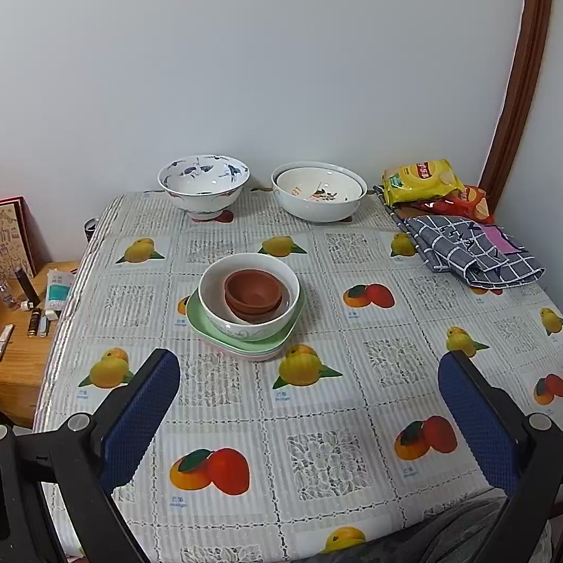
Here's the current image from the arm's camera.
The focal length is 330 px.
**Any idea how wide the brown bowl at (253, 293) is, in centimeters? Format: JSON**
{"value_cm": 7.1}

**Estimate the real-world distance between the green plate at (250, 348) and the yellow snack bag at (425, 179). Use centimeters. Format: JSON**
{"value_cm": 54.3}

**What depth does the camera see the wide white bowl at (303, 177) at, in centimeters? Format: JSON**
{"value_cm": 72.2}

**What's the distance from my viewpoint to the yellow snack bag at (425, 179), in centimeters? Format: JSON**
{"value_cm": 69.3}

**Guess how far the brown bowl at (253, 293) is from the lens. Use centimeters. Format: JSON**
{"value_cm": 41.3}

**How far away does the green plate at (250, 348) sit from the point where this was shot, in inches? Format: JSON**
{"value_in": 14.6}

